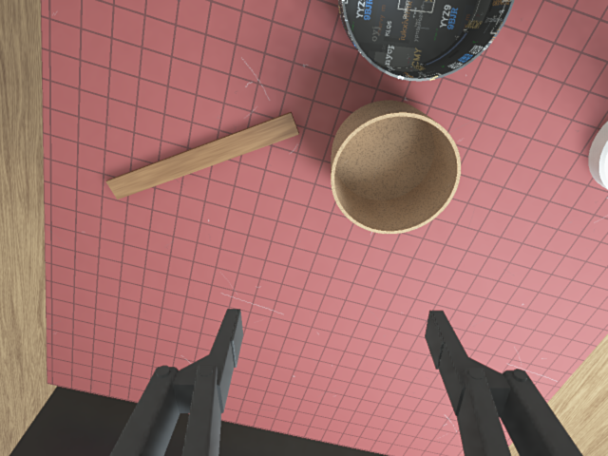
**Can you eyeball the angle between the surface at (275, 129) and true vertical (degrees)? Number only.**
90

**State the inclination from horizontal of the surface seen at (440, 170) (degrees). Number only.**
87

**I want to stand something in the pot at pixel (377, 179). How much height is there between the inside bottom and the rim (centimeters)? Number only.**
6.2

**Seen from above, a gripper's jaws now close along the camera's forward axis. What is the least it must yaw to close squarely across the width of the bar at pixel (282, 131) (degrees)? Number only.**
20

